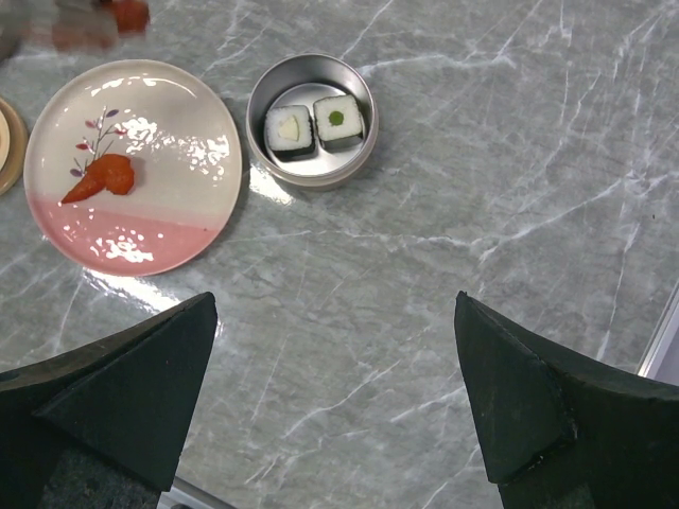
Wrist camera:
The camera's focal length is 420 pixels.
How far in the gripper's pointing direction does the round tin at x=305, y=79 lie beyond the fingertips? Report lengths in cm. Answer in a sentence.

Measured along the approach axis, the fingertips are short of the round tin at x=305, y=79 by 29 cm.

Along the gripper's forward direction, how far do the fingertips have left to the plate at x=144, y=110? Report lengths in cm. Answer in a sentence.

Looking down the gripper's axis, the fingertips are behind the plate at x=144, y=110 by 28 cm.

Please check if the fingers are aligned to the round tin at x=305, y=79 within 3.2 cm.

no

Sideways move to line up with the plate at x=144, y=110, please. Report lengths in cm. Answer in a sentence.

The arm's lateral step to align the jaws with the plate at x=144, y=110 is 19 cm to the left.

